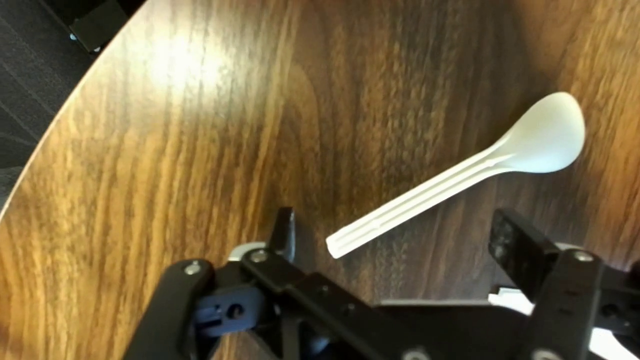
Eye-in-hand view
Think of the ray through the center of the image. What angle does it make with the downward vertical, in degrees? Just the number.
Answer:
17
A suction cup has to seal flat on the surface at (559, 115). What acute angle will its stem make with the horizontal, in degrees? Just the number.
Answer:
73
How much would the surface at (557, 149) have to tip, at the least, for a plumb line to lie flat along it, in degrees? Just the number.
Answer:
82
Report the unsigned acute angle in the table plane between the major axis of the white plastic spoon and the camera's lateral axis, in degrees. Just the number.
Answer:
25
